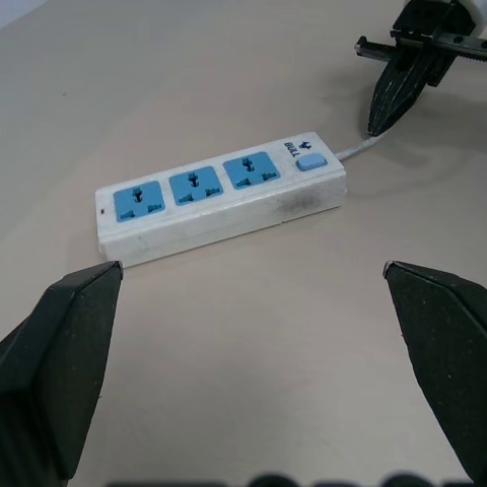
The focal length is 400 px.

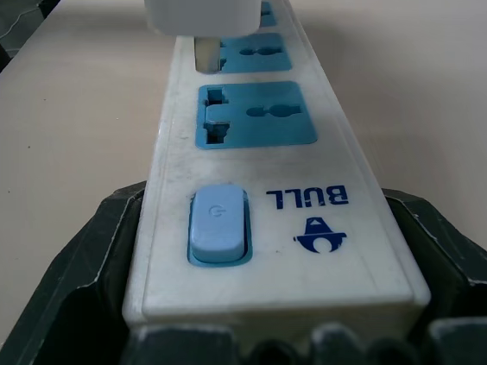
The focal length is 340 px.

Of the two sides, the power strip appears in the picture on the right.
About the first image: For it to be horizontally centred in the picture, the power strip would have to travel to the right.
